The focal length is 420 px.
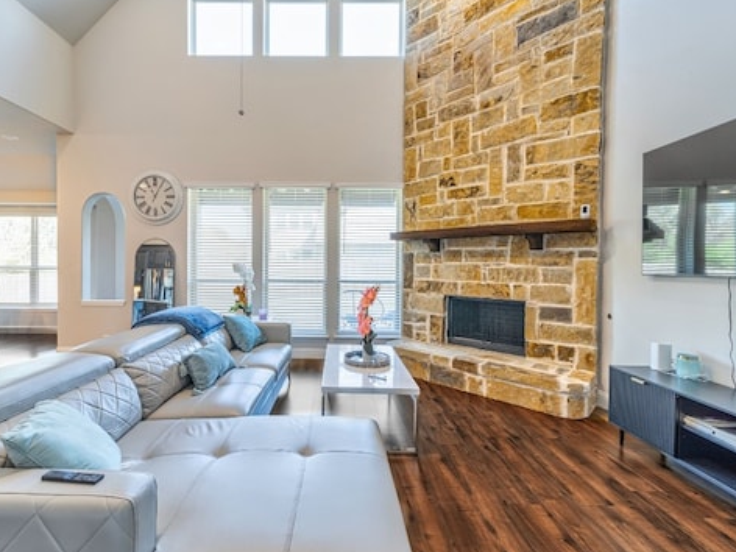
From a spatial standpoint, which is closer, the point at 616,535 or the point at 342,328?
the point at 616,535

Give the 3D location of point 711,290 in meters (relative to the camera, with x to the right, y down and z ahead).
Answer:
(2.13, 0.09, 2.86)

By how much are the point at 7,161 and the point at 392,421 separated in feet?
22.2

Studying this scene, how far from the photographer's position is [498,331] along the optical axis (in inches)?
174

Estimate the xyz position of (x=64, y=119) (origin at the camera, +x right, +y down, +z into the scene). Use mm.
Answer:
(-3649, -1884, 4769)

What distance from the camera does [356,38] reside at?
17.3 feet

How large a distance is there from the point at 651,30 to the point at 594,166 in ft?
3.28

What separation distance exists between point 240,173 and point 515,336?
143 inches

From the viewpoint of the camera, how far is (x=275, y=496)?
1.38 metres

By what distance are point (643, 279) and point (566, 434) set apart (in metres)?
1.30

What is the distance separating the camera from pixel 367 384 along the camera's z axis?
2751 millimetres

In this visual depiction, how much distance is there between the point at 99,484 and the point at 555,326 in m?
3.72

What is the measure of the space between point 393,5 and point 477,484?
5.38 m

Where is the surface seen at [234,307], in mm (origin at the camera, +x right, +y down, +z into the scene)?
(-1472, 348, 4532)

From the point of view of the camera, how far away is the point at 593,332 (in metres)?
3.75

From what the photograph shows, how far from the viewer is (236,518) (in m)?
1.23

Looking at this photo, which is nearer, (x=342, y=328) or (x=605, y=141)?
(x=605, y=141)

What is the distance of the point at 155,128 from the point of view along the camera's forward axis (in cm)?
502

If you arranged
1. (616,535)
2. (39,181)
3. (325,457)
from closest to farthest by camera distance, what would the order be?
(325,457) < (616,535) < (39,181)

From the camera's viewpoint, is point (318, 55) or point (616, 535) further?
point (318, 55)

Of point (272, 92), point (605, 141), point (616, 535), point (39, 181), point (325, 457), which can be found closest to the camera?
point (325, 457)

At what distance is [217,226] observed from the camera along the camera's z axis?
5238mm

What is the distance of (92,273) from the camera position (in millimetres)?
6035
